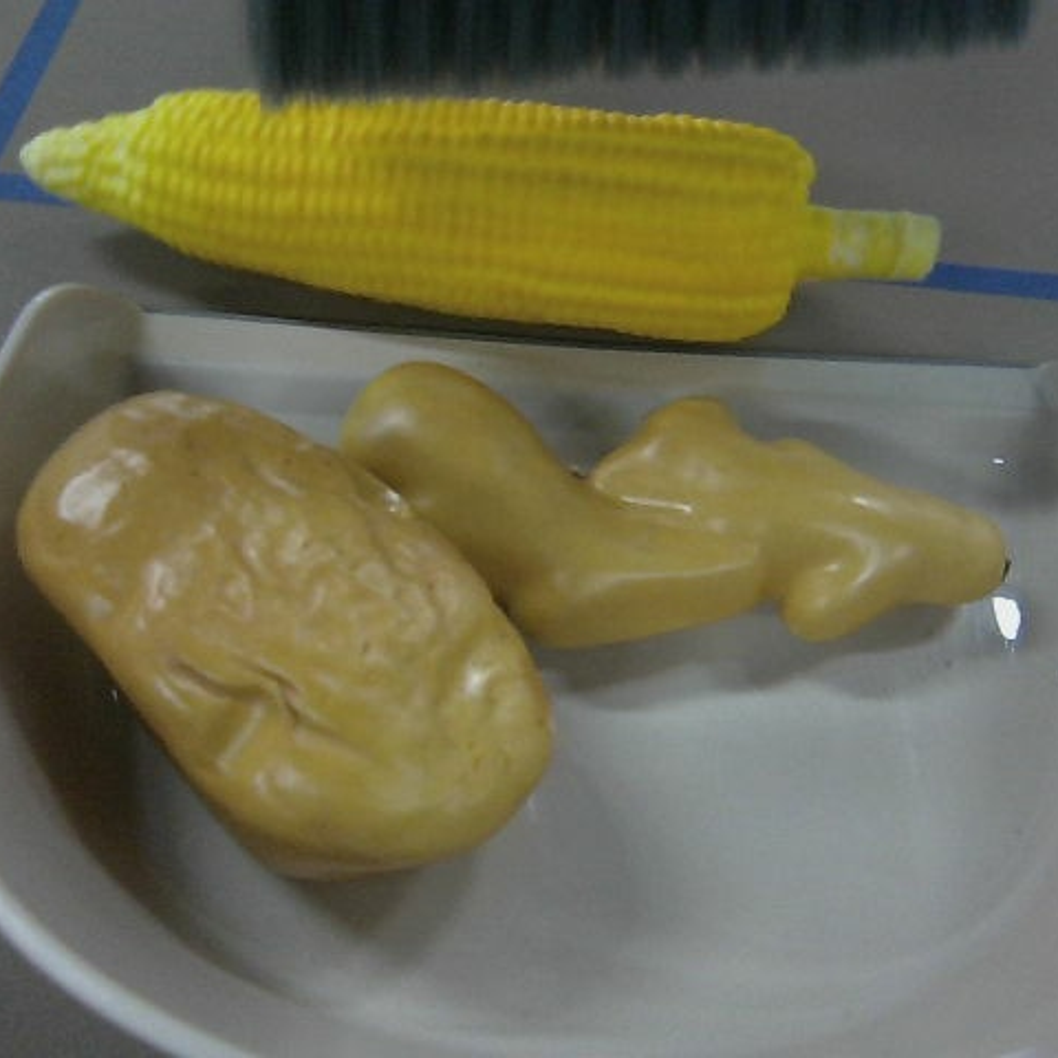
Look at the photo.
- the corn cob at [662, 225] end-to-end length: 21.6 cm
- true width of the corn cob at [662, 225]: 4.5 cm
